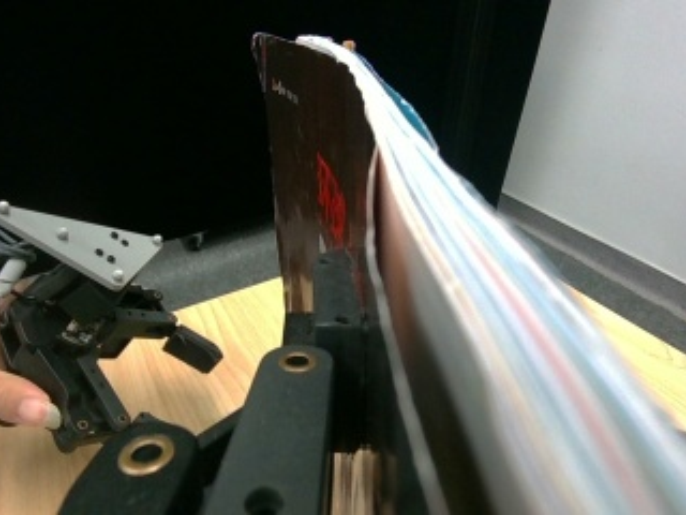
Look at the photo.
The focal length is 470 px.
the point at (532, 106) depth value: 1.62 m.
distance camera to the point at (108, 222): 1.34 m.
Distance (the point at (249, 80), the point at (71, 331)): 1.20 m.
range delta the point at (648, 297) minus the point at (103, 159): 0.21 m.
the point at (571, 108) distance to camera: 1.51 m.
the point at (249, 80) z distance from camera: 1.32 m.
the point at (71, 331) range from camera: 0.26 m.
